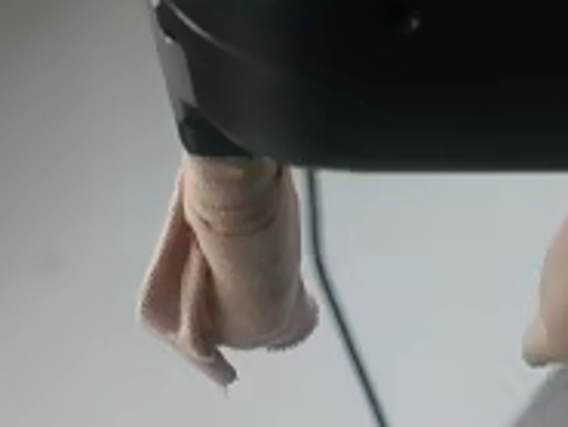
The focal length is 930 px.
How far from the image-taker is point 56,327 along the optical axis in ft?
4.423

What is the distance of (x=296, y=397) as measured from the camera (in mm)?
1188

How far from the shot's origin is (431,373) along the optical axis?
1.139 m

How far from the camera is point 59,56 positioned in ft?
5.618

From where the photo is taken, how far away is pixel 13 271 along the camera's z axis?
56.30 inches

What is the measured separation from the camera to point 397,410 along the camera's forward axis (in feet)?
3.687

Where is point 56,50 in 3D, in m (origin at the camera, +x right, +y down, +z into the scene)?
(-0.401, -0.288, 1.726)

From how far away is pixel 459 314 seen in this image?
117.4 centimetres

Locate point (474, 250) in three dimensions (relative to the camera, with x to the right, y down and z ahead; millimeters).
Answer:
(253, 49, 1224)

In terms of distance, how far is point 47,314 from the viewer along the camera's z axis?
1.364 metres

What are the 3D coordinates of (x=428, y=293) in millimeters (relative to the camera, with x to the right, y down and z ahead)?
(189, 104, 1207)

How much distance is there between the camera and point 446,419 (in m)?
1.099
